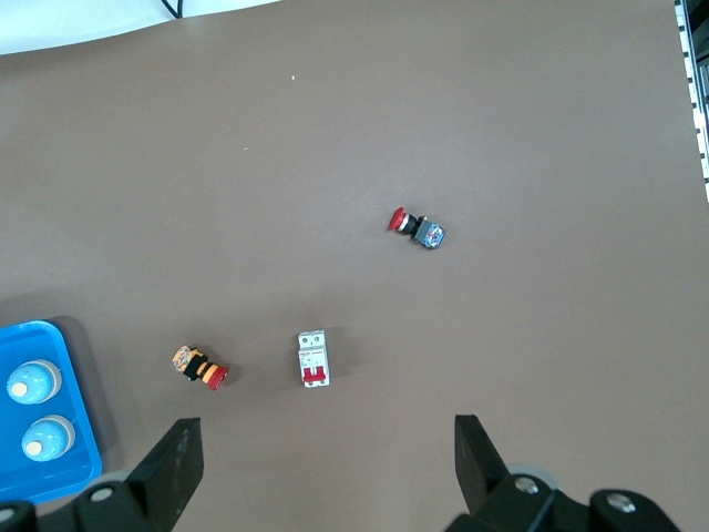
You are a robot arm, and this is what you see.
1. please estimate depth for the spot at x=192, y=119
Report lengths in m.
0.64 metres.
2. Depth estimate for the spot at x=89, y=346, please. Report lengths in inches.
26 inches.
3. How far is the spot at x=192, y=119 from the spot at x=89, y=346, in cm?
38 centimetres.
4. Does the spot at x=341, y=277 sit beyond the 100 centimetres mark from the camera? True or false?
False.
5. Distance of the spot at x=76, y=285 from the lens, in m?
0.64 metres.
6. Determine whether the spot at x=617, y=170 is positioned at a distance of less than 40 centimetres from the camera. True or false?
False.
